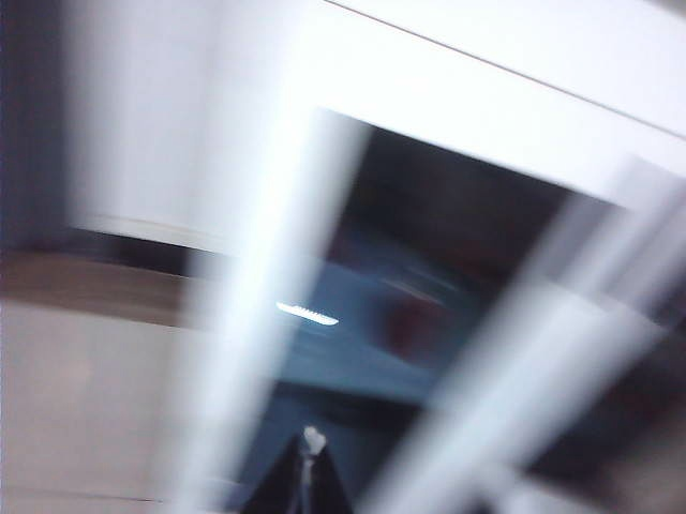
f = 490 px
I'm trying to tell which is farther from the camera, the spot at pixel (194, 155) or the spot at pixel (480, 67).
The spot at pixel (194, 155)

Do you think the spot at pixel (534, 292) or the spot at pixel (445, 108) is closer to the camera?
The spot at pixel (445, 108)

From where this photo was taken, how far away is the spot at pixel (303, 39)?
33.2 cm

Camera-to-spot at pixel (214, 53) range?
96.6 cm

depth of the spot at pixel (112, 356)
108.2 cm

